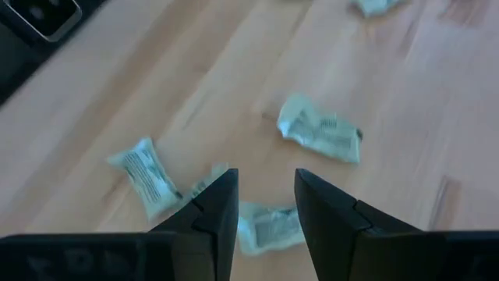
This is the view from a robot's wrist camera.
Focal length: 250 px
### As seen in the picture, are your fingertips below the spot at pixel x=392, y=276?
no

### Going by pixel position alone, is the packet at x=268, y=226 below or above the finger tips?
below

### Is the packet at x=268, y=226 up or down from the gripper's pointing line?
down

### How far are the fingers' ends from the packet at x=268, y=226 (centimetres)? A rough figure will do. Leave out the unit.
5

